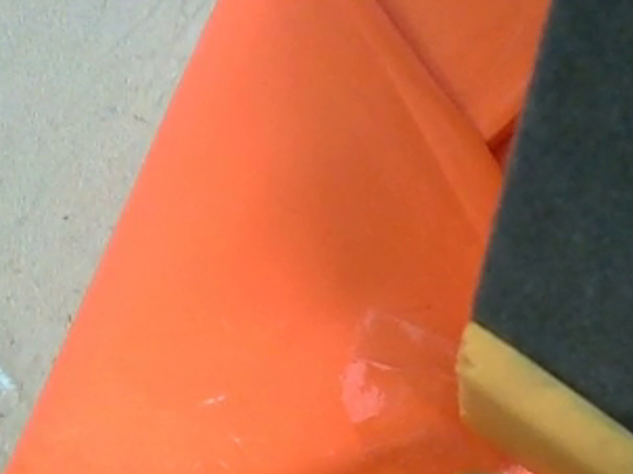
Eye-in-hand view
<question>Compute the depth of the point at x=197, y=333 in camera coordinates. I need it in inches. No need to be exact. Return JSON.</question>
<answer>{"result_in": 4}</answer>
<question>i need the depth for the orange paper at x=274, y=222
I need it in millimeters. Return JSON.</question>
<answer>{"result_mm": 101}</answer>
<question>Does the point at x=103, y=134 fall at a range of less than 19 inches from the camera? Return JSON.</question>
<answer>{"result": true}</answer>
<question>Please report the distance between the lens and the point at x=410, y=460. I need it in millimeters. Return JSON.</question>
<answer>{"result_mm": 93}</answer>
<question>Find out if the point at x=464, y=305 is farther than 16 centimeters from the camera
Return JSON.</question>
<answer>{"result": false}</answer>
